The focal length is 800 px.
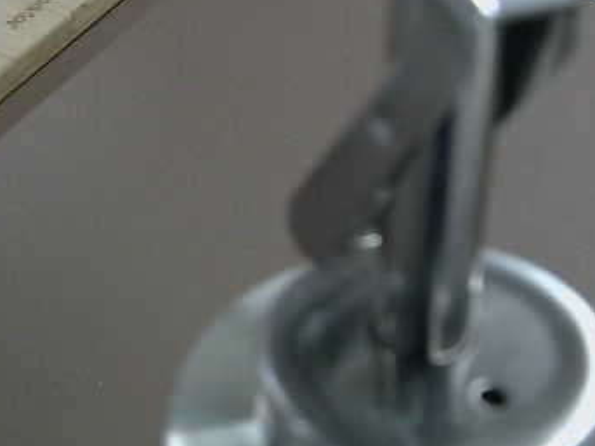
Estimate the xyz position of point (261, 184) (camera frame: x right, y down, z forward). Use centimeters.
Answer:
(-1.8, -1.9, 39.8)

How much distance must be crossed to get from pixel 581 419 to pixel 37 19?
0.430 m

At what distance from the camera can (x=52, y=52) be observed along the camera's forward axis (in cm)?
46.4

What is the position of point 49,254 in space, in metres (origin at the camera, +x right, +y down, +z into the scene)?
(-0.115, 0.014, 0.373)

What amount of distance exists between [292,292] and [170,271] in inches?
9.63

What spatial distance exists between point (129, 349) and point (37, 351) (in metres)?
0.039

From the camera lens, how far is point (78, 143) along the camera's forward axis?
0.421 meters

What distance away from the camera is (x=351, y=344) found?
11.8cm

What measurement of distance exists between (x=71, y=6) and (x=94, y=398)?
0.254m

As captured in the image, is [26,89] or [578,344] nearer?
[578,344]

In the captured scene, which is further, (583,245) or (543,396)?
(583,245)

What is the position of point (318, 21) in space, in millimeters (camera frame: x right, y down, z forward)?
(13, -122, 485)

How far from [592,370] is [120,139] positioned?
344mm

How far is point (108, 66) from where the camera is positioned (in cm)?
46.3

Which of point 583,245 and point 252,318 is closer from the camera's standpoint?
point 252,318

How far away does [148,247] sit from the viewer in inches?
14.72

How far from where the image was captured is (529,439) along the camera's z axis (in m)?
0.103

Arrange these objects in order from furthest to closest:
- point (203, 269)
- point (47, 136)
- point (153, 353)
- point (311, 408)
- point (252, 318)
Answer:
1. point (47, 136)
2. point (203, 269)
3. point (153, 353)
4. point (252, 318)
5. point (311, 408)

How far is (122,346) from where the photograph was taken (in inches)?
13.33

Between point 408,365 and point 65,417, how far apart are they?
0.237 meters

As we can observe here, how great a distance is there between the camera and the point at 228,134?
423mm

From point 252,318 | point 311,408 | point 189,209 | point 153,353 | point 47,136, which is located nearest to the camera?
point 311,408

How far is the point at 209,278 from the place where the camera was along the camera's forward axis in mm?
360
